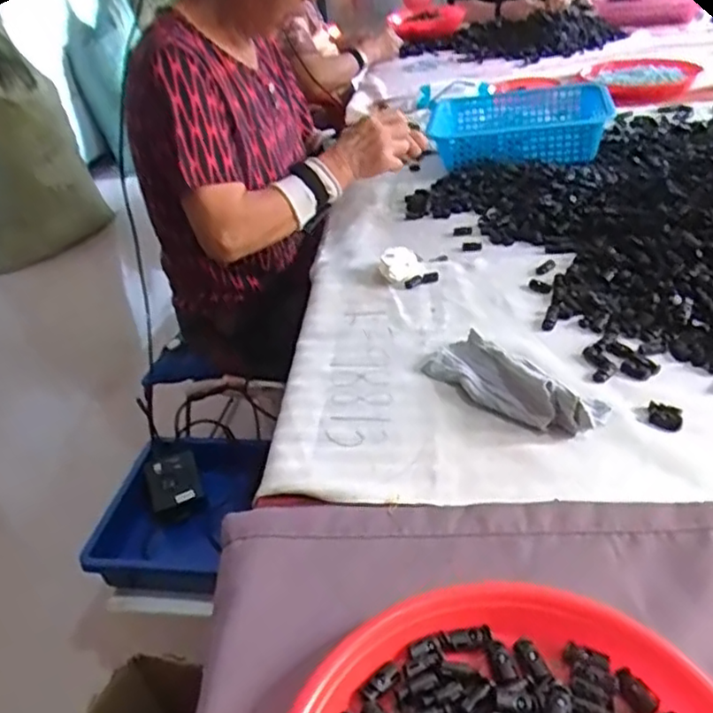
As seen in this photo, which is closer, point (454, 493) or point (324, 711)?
point (324, 711)

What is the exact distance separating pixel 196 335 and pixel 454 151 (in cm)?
53.7

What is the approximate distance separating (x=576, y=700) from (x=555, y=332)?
1.384 feet

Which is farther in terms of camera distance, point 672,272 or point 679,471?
point 672,272

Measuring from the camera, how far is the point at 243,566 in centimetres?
50.9

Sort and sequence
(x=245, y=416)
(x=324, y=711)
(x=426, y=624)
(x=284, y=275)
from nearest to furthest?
(x=324, y=711), (x=426, y=624), (x=284, y=275), (x=245, y=416)

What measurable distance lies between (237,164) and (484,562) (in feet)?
2.089

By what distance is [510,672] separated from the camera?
1.354 ft

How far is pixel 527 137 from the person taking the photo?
112.3cm

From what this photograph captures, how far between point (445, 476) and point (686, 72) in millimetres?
1292

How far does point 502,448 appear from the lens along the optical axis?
593mm

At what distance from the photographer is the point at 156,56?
2.775ft

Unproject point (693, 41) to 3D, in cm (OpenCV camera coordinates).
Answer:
(90.2, -84.5, 180.6)

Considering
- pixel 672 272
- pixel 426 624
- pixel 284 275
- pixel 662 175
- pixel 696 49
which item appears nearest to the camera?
pixel 426 624

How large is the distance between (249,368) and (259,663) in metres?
0.771

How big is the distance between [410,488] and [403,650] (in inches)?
5.95

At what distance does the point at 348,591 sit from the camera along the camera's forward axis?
1.591ft

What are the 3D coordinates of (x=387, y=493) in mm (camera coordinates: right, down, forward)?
(26, 113, 559)

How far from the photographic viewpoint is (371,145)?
3.067 feet

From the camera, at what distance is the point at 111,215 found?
227.4 cm

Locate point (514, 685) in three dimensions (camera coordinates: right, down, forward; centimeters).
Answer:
(9.4, 19.5, 40.0)

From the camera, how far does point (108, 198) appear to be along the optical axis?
2548mm
